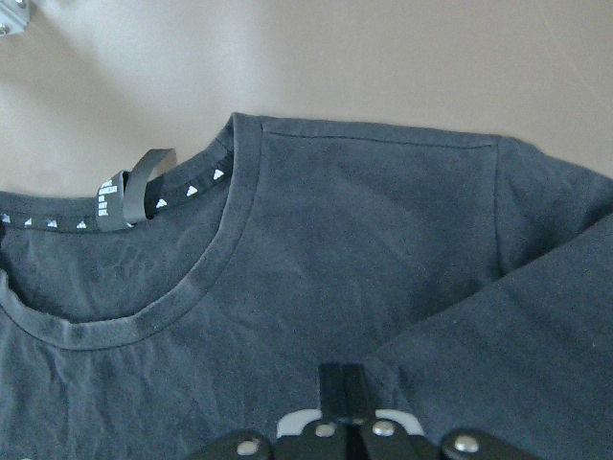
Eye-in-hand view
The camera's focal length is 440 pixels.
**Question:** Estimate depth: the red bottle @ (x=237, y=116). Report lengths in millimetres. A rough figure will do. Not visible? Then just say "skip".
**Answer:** skip

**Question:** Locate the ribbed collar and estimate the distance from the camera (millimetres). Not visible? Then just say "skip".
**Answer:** (x=192, y=298), 235 mm

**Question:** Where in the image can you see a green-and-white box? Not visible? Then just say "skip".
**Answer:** skip

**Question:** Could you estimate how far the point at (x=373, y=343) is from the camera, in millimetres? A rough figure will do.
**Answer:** 212

